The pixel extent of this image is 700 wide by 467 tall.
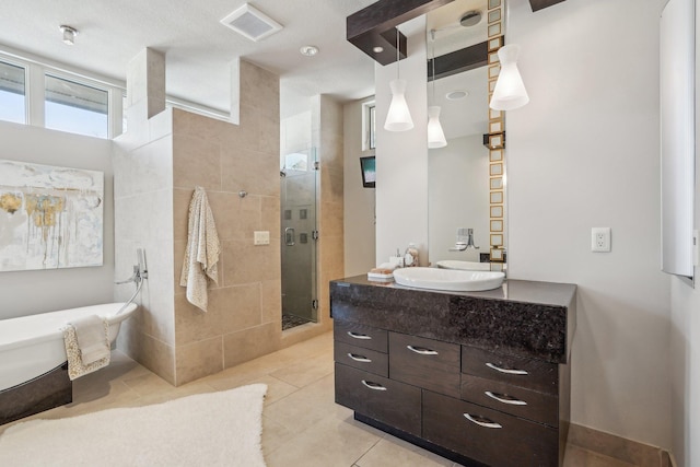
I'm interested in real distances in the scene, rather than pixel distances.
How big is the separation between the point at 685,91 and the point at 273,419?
2636 millimetres

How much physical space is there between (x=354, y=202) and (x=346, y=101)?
1252mm

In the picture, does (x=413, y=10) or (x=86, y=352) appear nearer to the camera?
(x=413, y=10)

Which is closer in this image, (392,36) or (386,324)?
(386,324)

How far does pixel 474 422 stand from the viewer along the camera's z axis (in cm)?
158

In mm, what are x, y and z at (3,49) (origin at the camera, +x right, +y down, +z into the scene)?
(-2895, -1537, 2783)

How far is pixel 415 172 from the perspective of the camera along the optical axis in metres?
2.46

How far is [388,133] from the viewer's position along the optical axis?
2.58 m

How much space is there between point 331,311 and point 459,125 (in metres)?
1.49

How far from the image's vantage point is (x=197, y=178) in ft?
9.01

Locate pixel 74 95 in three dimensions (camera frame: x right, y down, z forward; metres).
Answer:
(-2.70, -1.35, 3.27)

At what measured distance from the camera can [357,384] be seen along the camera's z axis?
1.99 metres

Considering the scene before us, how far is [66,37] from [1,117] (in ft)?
3.27

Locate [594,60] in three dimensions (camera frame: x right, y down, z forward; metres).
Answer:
(1.31, -0.92, 1.78)

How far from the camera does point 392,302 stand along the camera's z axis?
5.84 ft

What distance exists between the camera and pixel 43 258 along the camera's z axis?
2.94 m

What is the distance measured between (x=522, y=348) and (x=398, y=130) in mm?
1523

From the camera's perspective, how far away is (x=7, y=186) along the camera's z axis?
2.76m

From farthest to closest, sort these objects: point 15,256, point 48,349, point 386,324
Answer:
point 15,256 > point 48,349 > point 386,324

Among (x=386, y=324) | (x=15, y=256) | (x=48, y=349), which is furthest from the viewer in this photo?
(x=15, y=256)

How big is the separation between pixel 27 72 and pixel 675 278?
490 centimetres

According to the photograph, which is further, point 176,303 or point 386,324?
point 176,303

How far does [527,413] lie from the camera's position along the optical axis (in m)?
1.44
